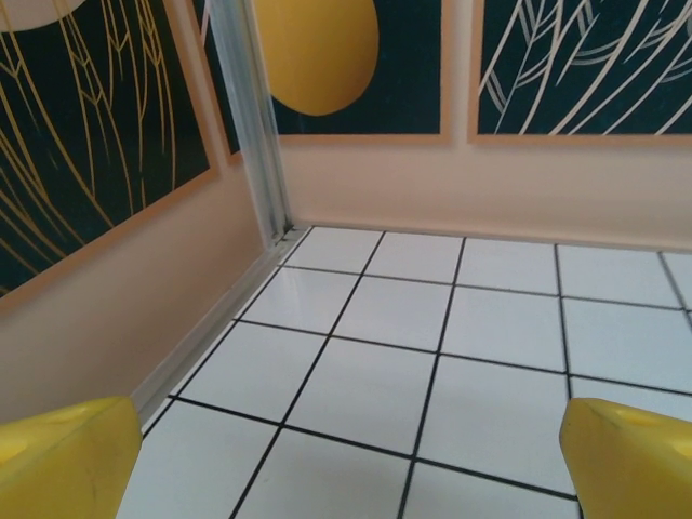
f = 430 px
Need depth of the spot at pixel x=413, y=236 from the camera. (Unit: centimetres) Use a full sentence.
The spot at pixel x=413, y=236 has a depth from the camera of 53.3 centimetres.
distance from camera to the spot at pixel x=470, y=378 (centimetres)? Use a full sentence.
The camera is separated from the spot at pixel x=470, y=378 by 33.7 centimetres.
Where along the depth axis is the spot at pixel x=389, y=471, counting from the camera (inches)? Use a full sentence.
From the viewpoint of this photo, the spot at pixel x=389, y=471 is 11.0 inches away.
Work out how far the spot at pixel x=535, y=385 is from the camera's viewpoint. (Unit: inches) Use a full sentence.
The distance from the camera to the spot at pixel x=535, y=385 is 12.7 inches.
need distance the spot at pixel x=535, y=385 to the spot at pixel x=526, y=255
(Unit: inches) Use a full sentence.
The real-world distance between the spot at pixel x=535, y=385 and the spot at pixel x=526, y=255 is approximately 7.3 inches.
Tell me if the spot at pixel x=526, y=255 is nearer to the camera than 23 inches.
yes
